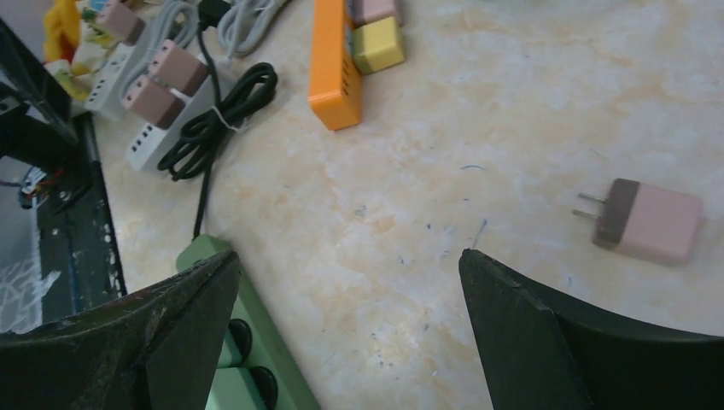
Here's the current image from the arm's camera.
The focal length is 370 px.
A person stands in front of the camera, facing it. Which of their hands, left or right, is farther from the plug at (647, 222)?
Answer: Right.
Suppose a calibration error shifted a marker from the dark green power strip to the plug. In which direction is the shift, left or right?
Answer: Right.
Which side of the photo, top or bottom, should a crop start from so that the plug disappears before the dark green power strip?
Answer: Top.
